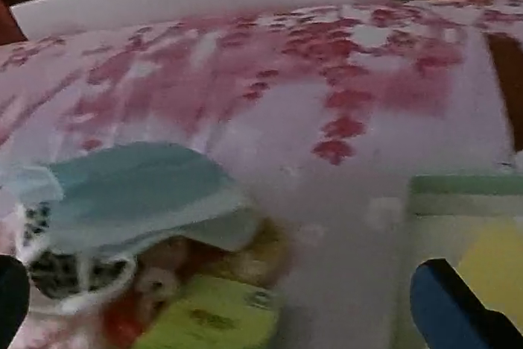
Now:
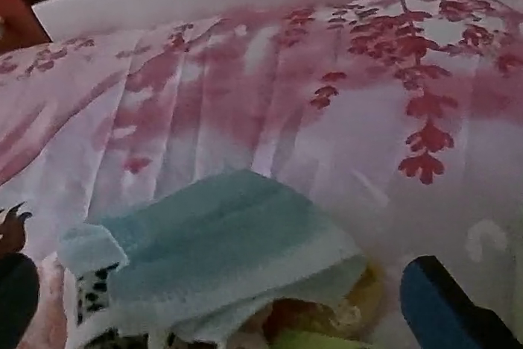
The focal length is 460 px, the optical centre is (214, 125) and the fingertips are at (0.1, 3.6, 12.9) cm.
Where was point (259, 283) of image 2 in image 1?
[167, 222]
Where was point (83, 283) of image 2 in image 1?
[32, 219]
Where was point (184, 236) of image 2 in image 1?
[112, 181]
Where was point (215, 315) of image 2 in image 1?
[130, 242]
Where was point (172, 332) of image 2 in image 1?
[97, 258]
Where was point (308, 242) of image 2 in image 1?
[214, 196]
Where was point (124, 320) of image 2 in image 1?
[58, 242]
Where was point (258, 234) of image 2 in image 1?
[174, 186]
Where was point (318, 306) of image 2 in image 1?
[224, 254]
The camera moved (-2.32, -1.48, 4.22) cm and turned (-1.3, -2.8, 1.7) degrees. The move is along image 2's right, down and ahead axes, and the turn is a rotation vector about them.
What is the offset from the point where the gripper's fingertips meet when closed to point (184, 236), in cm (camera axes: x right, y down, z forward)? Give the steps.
Match in image 1: (112, 181)
Lens distortion: small
With the camera's turn undone = (112, 181) rotated by (1.3, 2.8, -1.7) degrees = (137, 173)
Parallax in y = 173 - 236 = -63 px
Pixels from centre = 173 - 125 = 48 px
Depth = (focal length * move down - pixels from centre * move ahead) / parallax = (460 * (-1.48) - 48 * 4.22) / (-63) = (-680.8 - 202.56) / (-63) = -883.36 / (-63) = 14.0 cm
Right of the camera = (x - centre x) * depth / focal length = (184 - 214) * 14.0 / 460 = -0.9 cm
Down from the camera = (y - centre y) * depth / focal length = (236 - 125) * 14.0 / 460 = 3.4 cm
Offset = (right, down, depth) - fingertips = (-0.9, 3.4, 14.0) - (0.1, 3.6, 12.9) = (-1.0, -0.2, 1.1) cm
Between the fingers? maybe
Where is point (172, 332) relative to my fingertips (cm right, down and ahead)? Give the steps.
Match in image 1: (97, 258)
Lens distortion: too large to triangulate
Estimated depth ≈ 12.3 cm
Right of the camera ≈ -1.2 cm
Down from the camera ≈ 6.0 cm
Offset = (right, down, depth) - fingertips = (-1.2, 6.0, 12.3) - (0.1, 3.6, 12.9) = (-1.3, 2.4, -0.6) cm
Between the fingers? no
